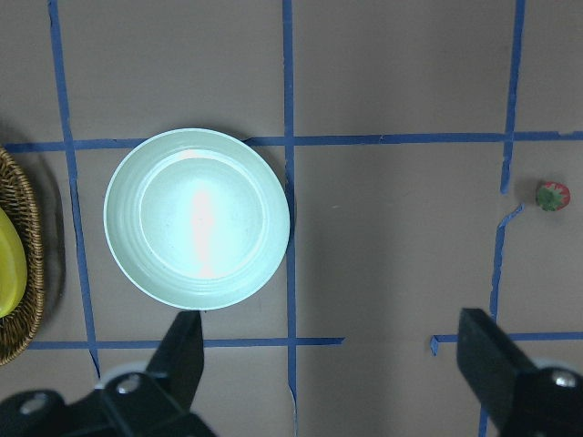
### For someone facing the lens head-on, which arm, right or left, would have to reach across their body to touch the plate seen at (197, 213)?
Left

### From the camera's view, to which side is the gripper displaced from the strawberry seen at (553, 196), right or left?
Left

